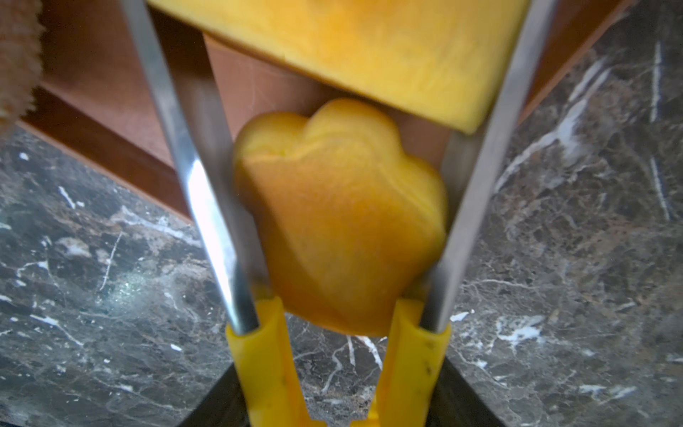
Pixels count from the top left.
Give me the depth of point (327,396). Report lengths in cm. 17.8cm.
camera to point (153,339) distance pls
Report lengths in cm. 15.2cm.
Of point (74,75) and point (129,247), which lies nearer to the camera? Point (74,75).
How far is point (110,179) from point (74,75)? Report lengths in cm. 4.0cm.
